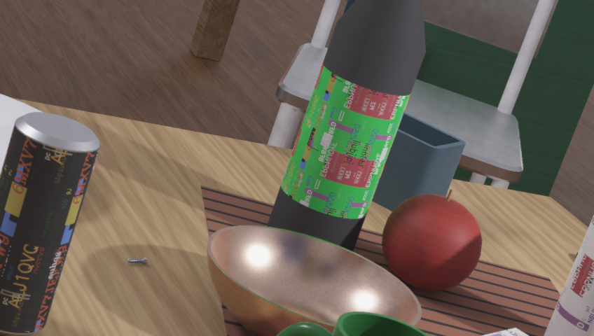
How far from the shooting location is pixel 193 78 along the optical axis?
13.744 ft

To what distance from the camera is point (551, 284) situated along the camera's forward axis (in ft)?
4.528

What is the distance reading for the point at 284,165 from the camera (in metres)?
1.457

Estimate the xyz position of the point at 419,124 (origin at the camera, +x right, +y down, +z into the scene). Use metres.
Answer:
(0.120, -0.042, 1.482)

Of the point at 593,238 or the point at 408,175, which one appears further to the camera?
the point at 408,175

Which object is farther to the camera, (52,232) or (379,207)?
(379,207)

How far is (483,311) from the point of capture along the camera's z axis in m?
1.256

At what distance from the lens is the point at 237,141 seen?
4.857 ft

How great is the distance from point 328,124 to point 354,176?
47 millimetres

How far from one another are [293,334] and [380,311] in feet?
0.816

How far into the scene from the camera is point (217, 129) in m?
3.810

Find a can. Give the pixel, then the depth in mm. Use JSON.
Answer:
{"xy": [39, 213], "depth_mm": 912}

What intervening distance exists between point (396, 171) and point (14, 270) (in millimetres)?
572

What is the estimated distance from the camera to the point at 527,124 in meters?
4.079

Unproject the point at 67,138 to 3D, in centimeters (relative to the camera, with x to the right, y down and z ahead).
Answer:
(-13.7, -1.7, 90.7)

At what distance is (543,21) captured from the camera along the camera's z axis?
284.2 cm

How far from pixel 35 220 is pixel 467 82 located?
310.7cm

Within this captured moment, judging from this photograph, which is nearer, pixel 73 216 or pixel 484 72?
pixel 73 216
